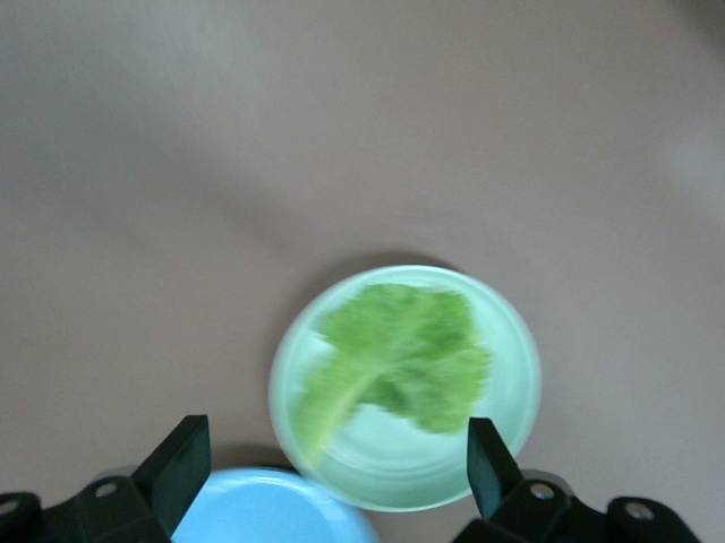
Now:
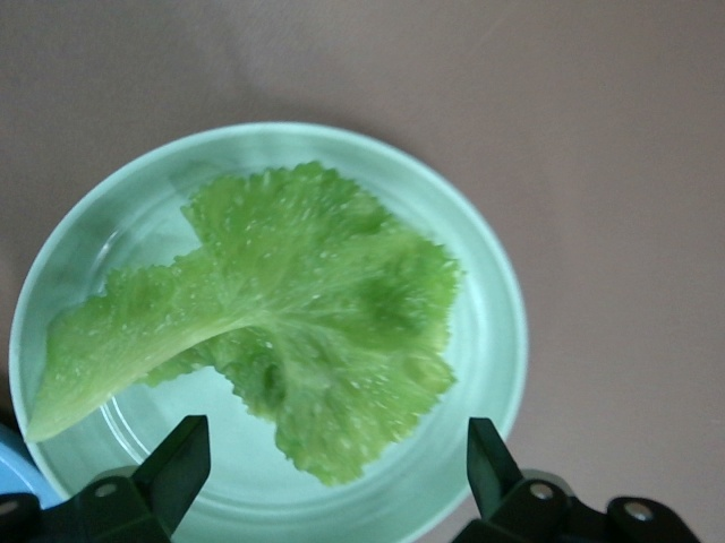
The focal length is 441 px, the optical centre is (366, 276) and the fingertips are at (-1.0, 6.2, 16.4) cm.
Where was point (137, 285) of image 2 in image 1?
[319, 381]
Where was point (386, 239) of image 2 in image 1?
[420, 302]
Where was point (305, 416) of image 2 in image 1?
[424, 407]
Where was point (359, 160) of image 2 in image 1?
[389, 275]
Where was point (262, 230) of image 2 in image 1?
[359, 328]
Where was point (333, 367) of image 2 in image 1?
[424, 376]
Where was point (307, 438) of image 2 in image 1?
[431, 416]
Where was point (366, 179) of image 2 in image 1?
[398, 279]
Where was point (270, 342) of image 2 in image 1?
[388, 378]
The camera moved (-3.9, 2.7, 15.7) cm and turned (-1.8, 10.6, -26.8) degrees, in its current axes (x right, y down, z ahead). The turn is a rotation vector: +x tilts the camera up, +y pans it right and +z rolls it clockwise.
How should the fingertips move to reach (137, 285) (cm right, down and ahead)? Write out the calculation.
Match in image 1: (319, 381)
Lens distortion: small
With the camera's turn undone = (319, 381) rotated by (1.8, -10.6, 26.8) degrees = (196, 319)
Parallax in x = 196 - 137 = 59 px
Pixels from centre = 196 - 366 = -170 px
Depth = (focal length * move right - pixels from centre * move ahead) / parallax = (441 * (-3.9) - (-170) * 15.7) / 59 = (-1719.9 - (-2669)) / 59 = 949.1 / 59 = 16.1 cm
Right of the camera = (x - centre x) * depth / focal length = (137 - 366) * 16.1 / 441 = -8.4 cm
Down from the camera = (y - centre y) * depth / focal length = (285 - 276) * 16.1 / 441 = 0.3 cm
Offset = (right, down, depth) - fingertips = (-8.4, 0.3, 16.1) - (-1.0, 6.2, 16.4) = (-7.4, -5.9, -0.3) cm
Would the fingertips close on that exact spot? no
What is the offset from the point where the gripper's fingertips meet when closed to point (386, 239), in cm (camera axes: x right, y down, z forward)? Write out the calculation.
Match in image 1: (420, 302)
Lens distortion: small
With the camera's turn undone = (420, 302) rotated by (1.8, -10.6, 26.8) degrees = (327, 291)
Parallax in x = 327 - 386 = -59 px
Pixels from centre = 327 - 366 = -39 px
Depth = (focal length * move right - pixels from centre * move ahead) / parallax = (441 * (-3.9) - (-39) * 15.7) / (-59) = (-1719.9 - (-612.3)) / (-59) = -1107.6 / (-59) = 18.8 cm
Right of the camera = (x - centre x) * depth / focal length = (386 - 366) * 18.8 / 441 = 0.9 cm
Down from the camera = (y - centre y) * depth / focal length = (239 - 276) * 18.8 / 441 = -1.6 cm
Offset = (right, down, depth) - fingertips = (0.9, -1.6, 18.8) - (-1.0, 6.2, 16.4) = (1.9, -7.8, 2.4) cm
Would the fingertips close on that exact spot? no
